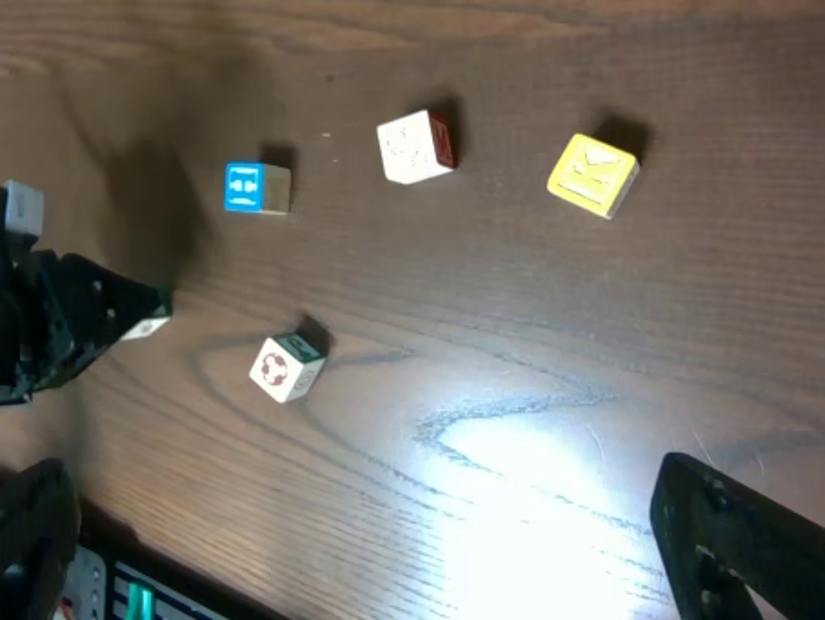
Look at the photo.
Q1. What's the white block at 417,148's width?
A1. ~40 mm

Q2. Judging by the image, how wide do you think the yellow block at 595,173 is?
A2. ~32 mm

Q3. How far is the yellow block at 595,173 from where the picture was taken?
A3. ~269 mm

